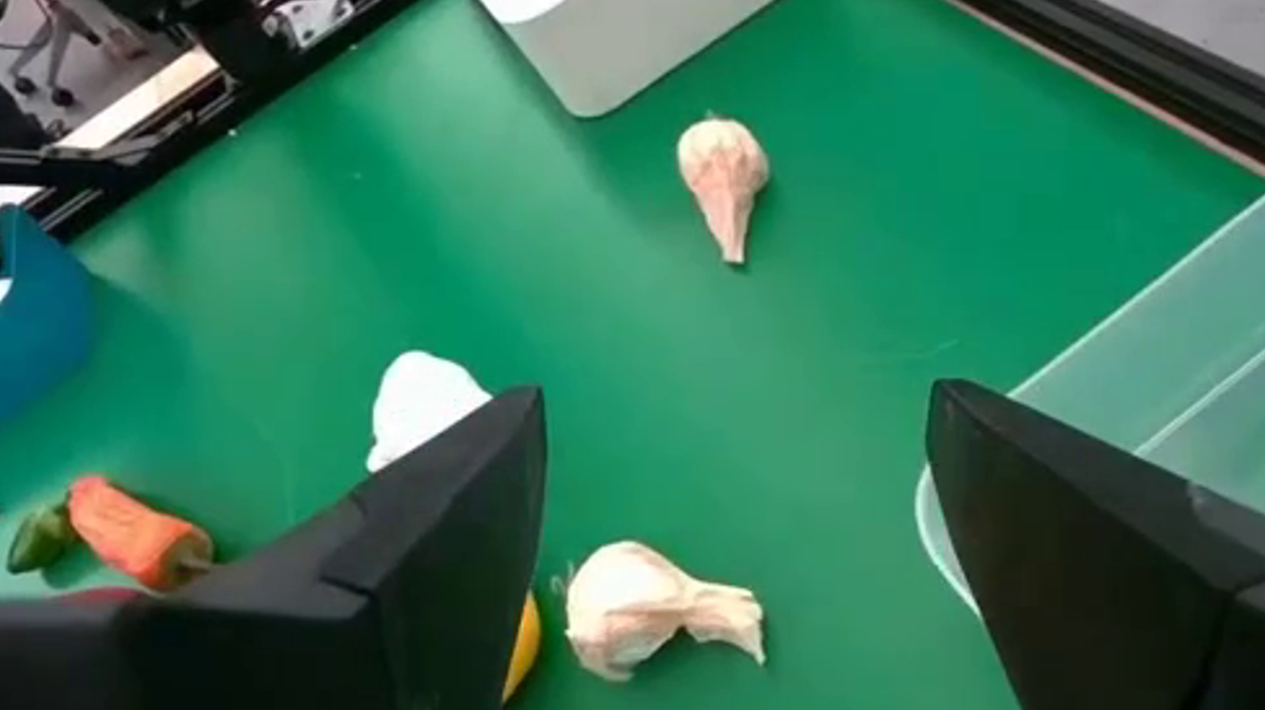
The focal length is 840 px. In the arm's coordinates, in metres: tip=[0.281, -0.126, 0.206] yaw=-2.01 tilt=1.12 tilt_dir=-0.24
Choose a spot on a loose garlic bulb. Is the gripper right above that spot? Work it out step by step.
Loose garlic bulb: at (724, 177)
Where the gripper would land: below the image
Offset right in the image ~ -0.039 m
Offset up in the image ~ 0.234 m
Image right, in the arm's axes = (cos(yaw), sin(yaw)) = (cos(-2.01), sin(-2.01)) = (-0.425, -0.905)
Image up, in the arm's axes = (-sin(yaw), cos(yaw)) = (0.905, -0.425)
Move = offset right * image right + offset up * image up = -0.039 * (-0.425, -0.905) + 0.234 * (0.905, -0.425) = (0.228, -0.064) m
New position = tip + move = (0.281, -0.126) + (0.228, -0.064) = (0.509, -0.190) m
Length of the move = sqrt(0.228**2 + (-0.064)**2) = 0.237 m
Lined up (within 0.02 m)? 0.237 >= 0.02, so no
